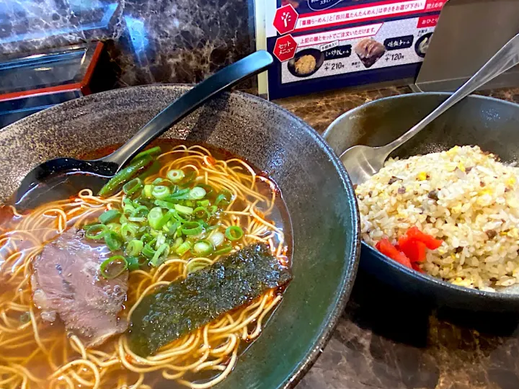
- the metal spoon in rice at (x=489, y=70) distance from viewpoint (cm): 34.3
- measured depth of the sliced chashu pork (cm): 28.7
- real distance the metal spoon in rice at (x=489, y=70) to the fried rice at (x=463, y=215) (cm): 11.2
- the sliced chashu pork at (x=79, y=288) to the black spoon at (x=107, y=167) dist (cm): 8.8
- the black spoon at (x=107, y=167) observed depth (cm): 33.5
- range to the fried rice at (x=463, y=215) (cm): 30.2
